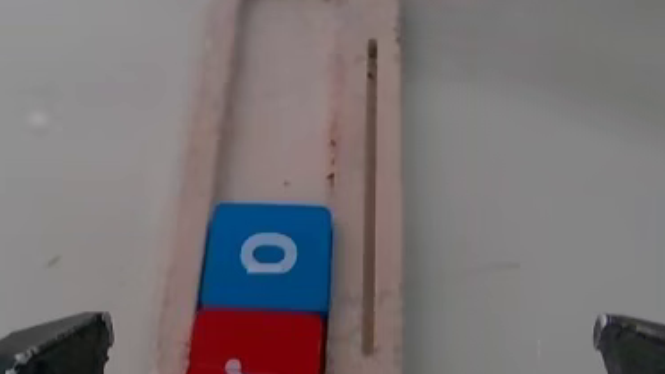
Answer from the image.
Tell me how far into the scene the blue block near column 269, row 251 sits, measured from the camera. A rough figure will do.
Around 7 in

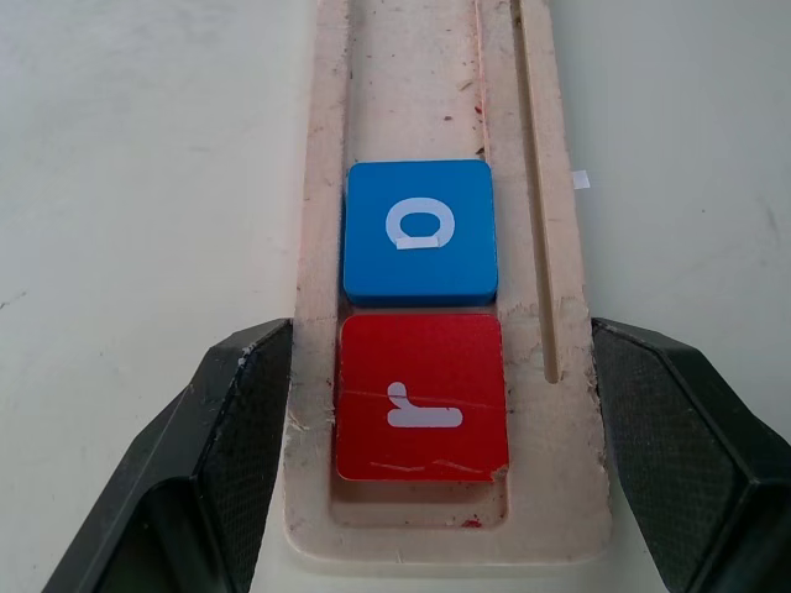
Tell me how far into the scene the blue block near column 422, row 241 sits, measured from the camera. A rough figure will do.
Around 4 in

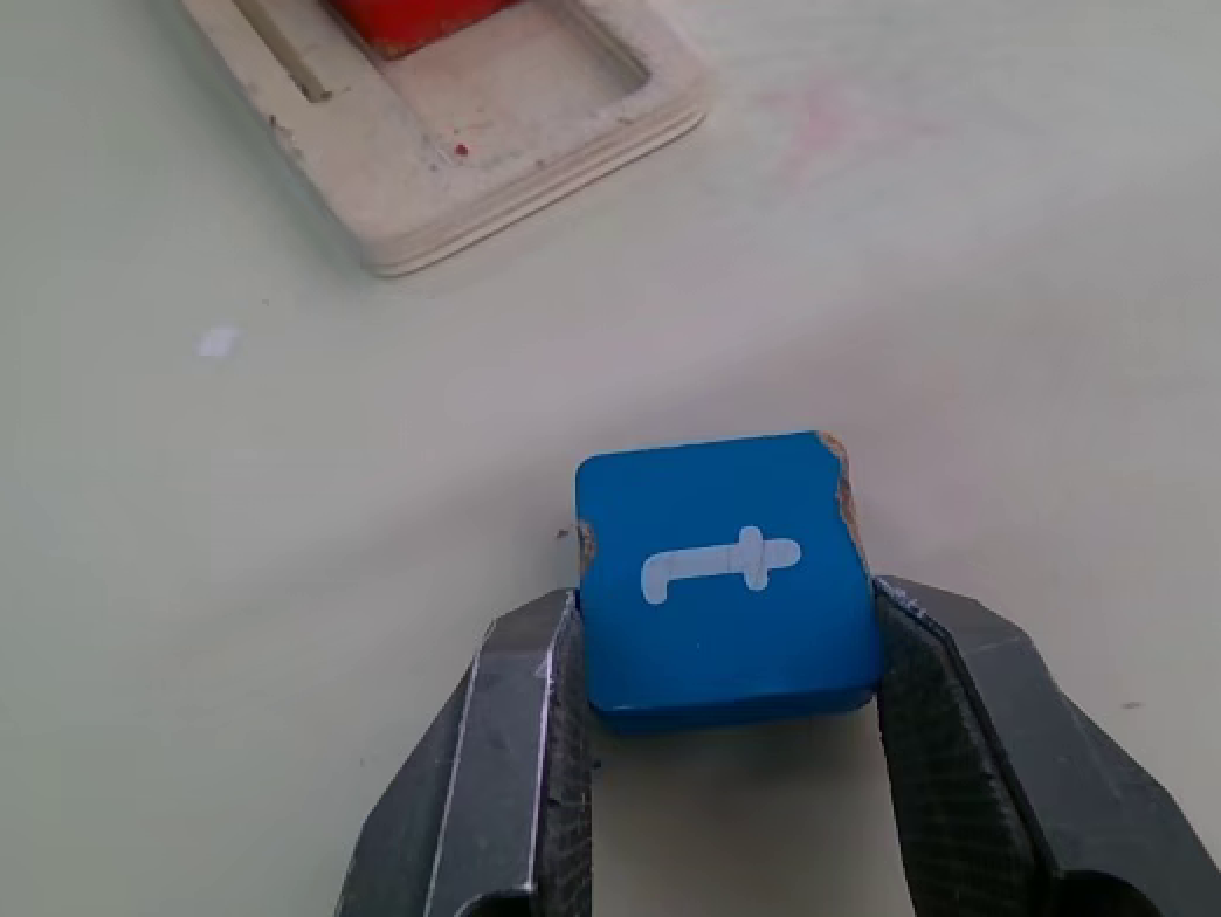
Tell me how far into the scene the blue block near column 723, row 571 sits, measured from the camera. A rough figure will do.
Around 4 in

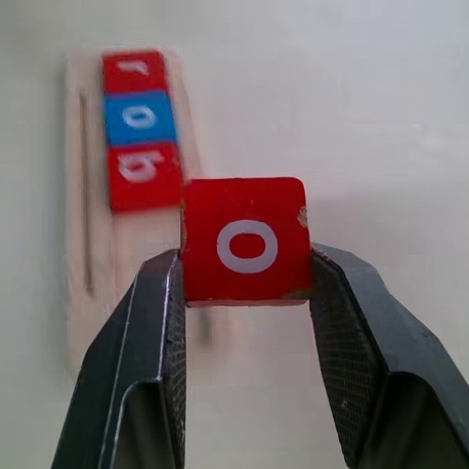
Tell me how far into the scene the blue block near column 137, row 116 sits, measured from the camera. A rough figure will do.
Around 8 in

